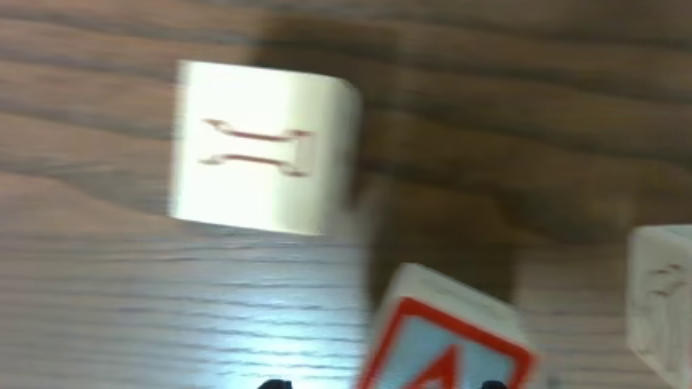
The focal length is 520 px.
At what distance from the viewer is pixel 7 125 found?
140mm

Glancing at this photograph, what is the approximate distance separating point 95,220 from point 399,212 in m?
0.079

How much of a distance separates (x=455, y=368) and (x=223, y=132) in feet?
0.203

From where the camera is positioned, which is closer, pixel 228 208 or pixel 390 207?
pixel 228 208

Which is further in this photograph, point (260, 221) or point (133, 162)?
point (133, 162)

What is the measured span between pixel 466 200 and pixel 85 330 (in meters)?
0.106

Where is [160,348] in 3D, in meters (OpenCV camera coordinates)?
(-0.049, 0.041, 0.139)

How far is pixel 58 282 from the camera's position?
0.141 meters

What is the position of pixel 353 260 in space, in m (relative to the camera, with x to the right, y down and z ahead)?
(0.002, 0.016, 0.129)

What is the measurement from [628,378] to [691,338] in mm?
36

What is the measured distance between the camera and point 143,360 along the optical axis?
14.0 centimetres

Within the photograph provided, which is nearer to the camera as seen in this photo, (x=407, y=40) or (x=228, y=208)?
(x=228, y=208)

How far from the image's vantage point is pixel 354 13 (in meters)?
0.124

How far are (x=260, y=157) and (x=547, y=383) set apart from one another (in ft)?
0.291

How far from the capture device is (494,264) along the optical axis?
4.87 inches

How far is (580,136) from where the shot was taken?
0.118 m

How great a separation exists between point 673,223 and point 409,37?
7.6 cm

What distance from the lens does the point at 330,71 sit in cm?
12.6

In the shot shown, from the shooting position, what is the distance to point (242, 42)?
0.129m

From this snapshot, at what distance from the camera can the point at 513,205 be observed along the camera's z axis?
0.400ft

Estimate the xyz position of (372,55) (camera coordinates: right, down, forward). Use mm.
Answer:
(6, -33, 124)
